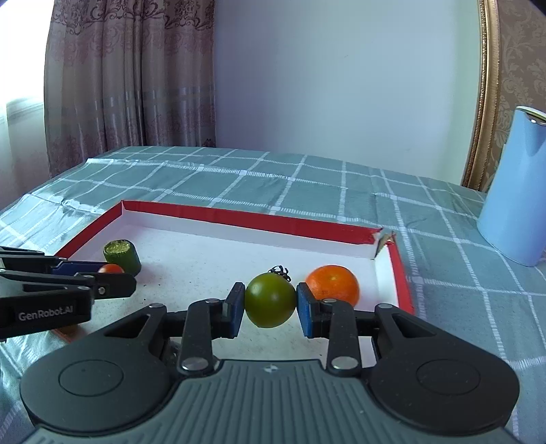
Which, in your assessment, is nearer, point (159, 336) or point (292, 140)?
point (159, 336)

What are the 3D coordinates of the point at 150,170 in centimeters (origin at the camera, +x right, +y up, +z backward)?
(-24.6, 11.7, -47.6)

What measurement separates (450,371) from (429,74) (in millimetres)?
1040

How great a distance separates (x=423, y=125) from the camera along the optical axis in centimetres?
79.4

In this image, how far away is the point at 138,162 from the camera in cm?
51.9

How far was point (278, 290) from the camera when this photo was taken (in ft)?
0.414

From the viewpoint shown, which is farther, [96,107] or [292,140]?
[292,140]

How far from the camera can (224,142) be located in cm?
132.6

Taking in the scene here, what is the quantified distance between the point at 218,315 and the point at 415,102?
1022 mm

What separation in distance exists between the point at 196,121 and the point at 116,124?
0.501 metres

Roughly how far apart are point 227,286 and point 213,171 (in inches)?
12.01

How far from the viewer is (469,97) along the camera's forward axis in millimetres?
625

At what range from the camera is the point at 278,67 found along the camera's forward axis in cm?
98.6

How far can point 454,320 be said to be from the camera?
0.182m

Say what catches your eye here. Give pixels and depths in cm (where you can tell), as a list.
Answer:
- red tomato [110, 268]
- green tomato [270, 300]: 12.4 cm
- orange [336, 282]: 18.4 cm

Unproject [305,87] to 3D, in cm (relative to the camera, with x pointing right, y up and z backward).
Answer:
(15.3, 60.4, -97.5)

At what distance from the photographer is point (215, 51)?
1.083 m

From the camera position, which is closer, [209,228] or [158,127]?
[209,228]
